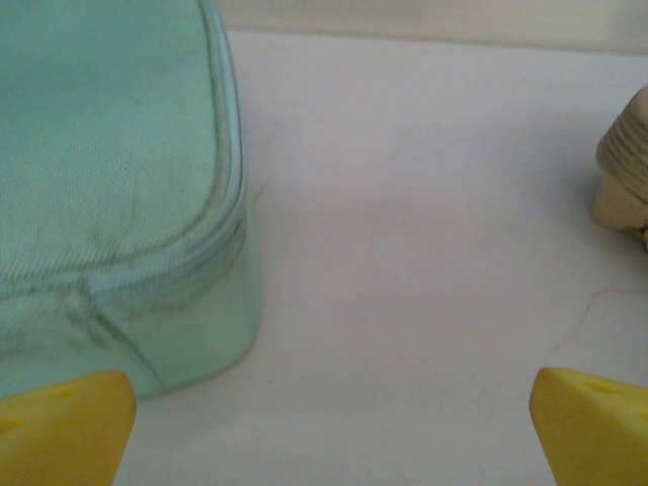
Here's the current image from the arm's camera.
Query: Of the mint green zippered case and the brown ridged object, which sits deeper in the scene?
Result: the brown ridged object
